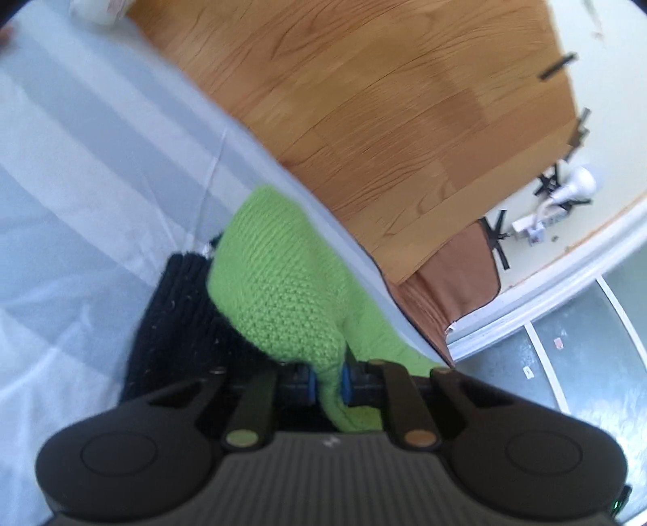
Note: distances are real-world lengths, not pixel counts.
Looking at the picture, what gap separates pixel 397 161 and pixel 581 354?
26.37 inches

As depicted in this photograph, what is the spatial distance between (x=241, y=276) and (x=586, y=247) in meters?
0.97

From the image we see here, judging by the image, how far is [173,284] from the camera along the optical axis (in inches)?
5.78

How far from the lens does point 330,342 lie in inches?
4.25

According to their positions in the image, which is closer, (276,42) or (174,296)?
(174,296)

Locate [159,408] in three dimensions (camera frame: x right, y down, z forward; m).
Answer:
(-0.045, 0.034, 0.065)

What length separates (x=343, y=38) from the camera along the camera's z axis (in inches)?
12.51

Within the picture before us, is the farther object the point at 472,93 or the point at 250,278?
the point at 472,93

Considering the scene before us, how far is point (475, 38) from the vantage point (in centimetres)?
30.8

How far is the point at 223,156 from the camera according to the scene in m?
0.28

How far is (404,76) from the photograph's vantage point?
364 millimetres

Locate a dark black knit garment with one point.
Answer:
(178, 320)

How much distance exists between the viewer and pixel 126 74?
0.19 m

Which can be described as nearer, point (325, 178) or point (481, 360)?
point (325, 178)

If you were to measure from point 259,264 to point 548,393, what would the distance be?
0.80 meters

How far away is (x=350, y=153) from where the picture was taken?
1.479 ft

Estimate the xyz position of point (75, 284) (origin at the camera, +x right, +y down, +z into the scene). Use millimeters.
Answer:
(-115, 3, 100)

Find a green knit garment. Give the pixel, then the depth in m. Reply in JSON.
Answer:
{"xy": [279, 291], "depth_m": 0.108}

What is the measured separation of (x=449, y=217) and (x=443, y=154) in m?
0.13
